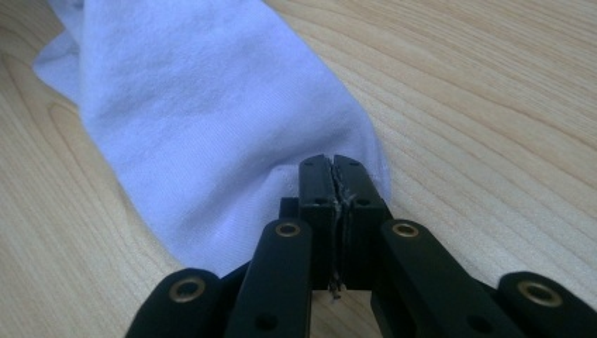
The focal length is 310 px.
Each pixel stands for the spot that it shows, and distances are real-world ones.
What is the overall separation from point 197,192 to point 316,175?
38 millimetres

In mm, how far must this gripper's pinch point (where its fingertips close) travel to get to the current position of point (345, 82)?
53

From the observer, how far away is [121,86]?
11.5 cm

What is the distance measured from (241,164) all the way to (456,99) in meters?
0.094

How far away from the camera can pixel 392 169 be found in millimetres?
116

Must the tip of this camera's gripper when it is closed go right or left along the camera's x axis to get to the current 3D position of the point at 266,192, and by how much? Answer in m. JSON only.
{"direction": "left", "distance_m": 0.019}

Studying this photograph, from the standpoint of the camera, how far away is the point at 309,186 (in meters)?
0.083

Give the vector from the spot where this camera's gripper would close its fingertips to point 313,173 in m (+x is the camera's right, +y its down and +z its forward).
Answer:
(-0.004, -0.007, -0.024)

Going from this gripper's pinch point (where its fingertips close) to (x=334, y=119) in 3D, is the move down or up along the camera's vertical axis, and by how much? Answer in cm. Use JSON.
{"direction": "up", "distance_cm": 2.5}

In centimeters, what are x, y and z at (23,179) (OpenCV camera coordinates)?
(-11.7, 0.4, 12.9)

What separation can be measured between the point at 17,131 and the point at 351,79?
15.4cm

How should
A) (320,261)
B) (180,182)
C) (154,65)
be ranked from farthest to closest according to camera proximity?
(154,65)
(180,182)
(320,261)

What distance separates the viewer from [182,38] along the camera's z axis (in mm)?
125

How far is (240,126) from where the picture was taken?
0.106 meters

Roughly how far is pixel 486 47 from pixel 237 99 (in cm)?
11.3

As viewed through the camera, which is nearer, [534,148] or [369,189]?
[369,189]

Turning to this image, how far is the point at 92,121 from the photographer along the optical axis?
4.53 inches

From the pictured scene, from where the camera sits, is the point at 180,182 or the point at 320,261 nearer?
the point at 320,261

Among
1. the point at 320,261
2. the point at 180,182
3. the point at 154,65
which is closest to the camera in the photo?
the point at 320,261

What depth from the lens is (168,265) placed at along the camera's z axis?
0.331ft

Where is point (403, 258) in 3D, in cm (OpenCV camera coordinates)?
(2.2, 1.8, 6.2)

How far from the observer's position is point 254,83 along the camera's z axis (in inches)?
4.54

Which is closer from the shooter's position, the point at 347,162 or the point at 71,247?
the point at 347,162

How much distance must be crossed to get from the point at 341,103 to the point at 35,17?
183 millimetres

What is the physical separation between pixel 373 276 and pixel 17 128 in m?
0.167

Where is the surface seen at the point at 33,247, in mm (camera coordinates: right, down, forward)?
(-102, 30, 117)

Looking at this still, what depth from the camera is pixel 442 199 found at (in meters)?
0.112
